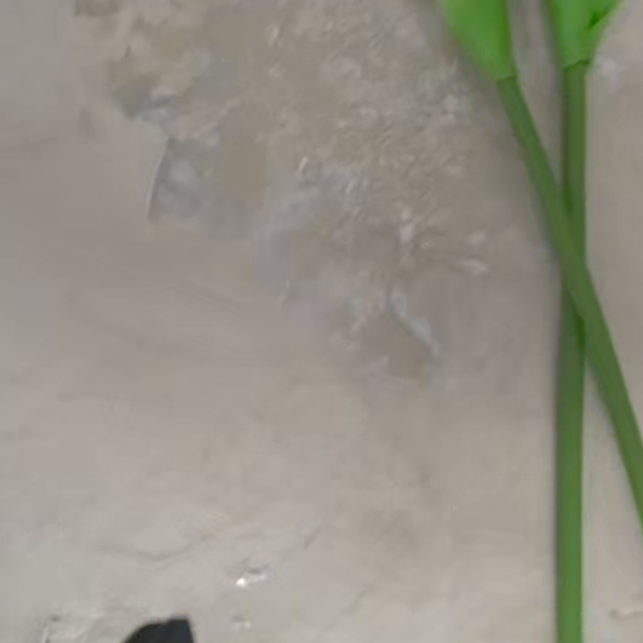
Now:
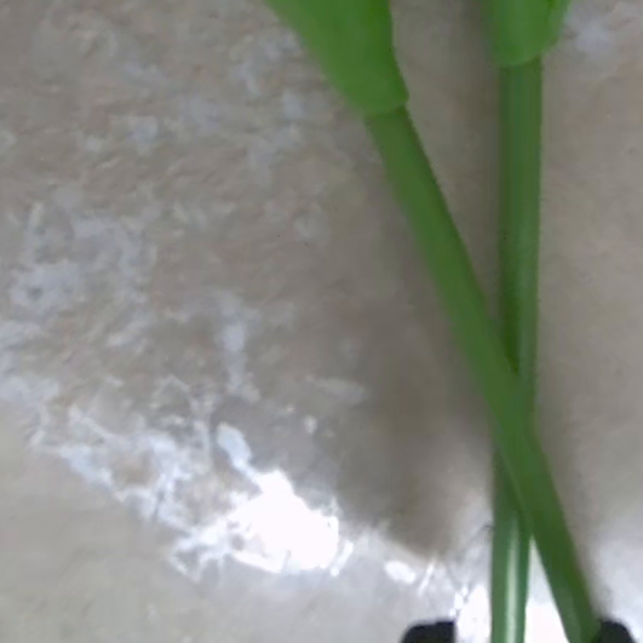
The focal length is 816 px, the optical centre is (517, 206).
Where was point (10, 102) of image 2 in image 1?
[300, 102]
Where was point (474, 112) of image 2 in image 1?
[548, 104]
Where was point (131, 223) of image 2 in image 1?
[355, 166]
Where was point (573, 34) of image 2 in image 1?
[599, 65]
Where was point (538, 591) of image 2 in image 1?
[588, 406]
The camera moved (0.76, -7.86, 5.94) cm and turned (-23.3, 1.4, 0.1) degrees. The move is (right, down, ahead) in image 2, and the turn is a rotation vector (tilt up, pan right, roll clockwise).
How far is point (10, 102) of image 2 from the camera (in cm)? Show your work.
In image 1: (300, 102)
Lens distortion: small, but non-square pixels can throw off triangulation
Estimated depth ~ 9.5 cm
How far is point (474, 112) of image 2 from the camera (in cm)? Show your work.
In image 1: (548, 104)
Lens distortion: small, but non-square pixels can throw off triangulation
Estimated depth ~ 9.5 cm
